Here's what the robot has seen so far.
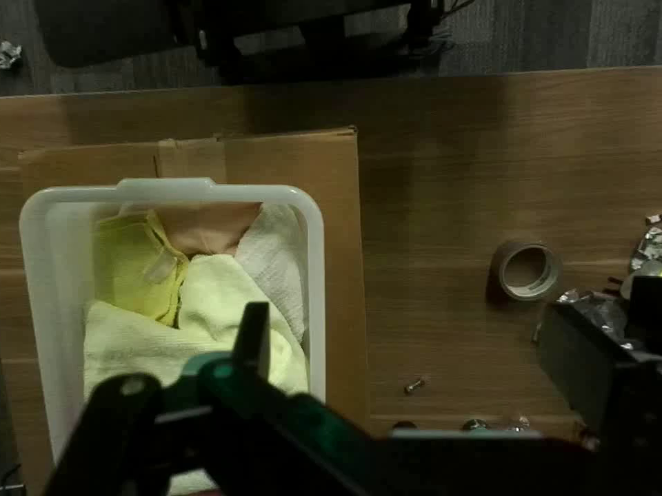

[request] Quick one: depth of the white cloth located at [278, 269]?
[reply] About 46.2 cm.
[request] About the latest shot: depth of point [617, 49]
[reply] About 134.0 cm from the camera.
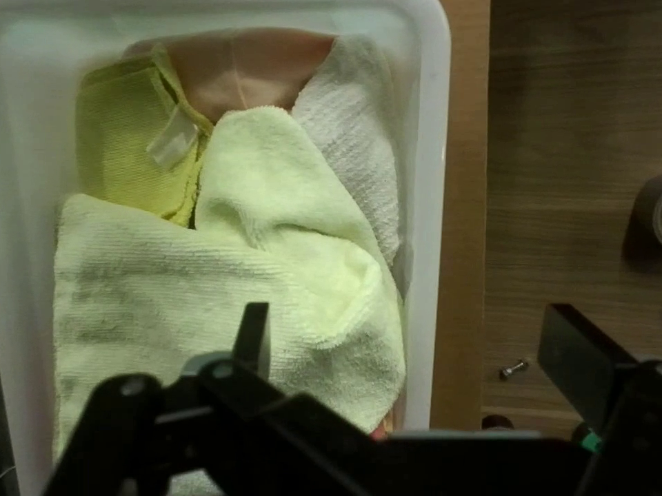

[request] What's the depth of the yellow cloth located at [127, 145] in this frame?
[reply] Its depth is about 31.6 cm.
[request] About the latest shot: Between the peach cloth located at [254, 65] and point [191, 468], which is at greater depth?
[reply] The peach cloth located at [254, 65] is the more distant one.
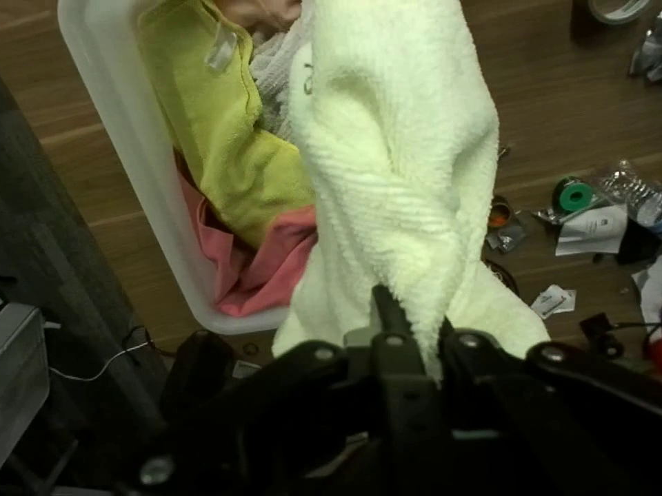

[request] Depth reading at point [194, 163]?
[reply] That's 49.1 cm.
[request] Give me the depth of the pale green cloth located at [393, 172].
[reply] 15.2 cm or so.
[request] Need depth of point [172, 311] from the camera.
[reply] Estimated at 99.2 cm.
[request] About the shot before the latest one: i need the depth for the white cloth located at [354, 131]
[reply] Around 27.8 cm.
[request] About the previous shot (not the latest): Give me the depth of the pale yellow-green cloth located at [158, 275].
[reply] Maybe 26.6 cm.
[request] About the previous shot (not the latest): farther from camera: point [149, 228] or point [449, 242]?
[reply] Point [449, 242].
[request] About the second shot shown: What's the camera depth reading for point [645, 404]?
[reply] It's roughly 9.9 cm from the lens.
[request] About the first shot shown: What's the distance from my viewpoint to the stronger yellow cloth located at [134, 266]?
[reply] I'd estimate 48.7 cm.
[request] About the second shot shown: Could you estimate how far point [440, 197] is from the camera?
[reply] Point [440, 197] sits about 25.5 cm away.
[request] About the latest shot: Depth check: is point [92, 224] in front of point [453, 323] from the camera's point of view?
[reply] No.
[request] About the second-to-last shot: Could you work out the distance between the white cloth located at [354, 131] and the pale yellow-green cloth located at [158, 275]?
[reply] My estimate is 13.1 cm.
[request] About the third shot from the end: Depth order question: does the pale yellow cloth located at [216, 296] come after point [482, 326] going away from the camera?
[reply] No.
